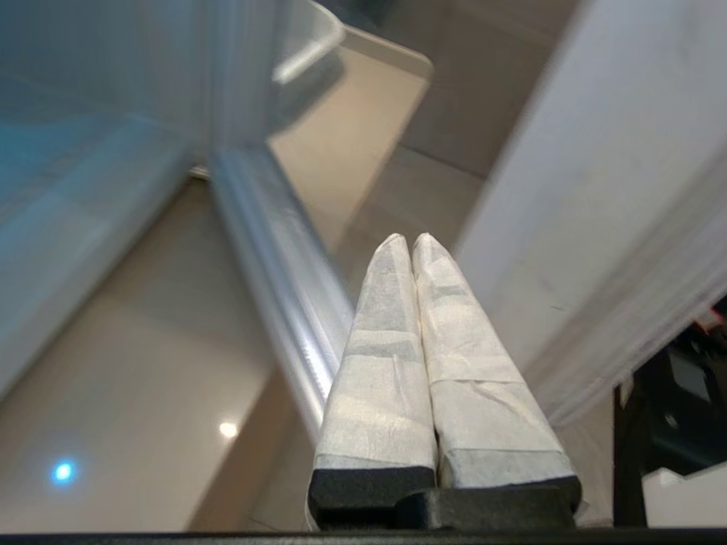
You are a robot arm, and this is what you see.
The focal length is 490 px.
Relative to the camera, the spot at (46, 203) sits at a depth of 365 millimeters.
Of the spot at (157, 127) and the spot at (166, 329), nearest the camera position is the spot at (166, 329).
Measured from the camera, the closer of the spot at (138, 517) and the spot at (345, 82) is the spot at (138, 517).
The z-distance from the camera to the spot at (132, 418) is 324 millimeters.
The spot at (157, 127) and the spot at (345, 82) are 384 millimeters apart.
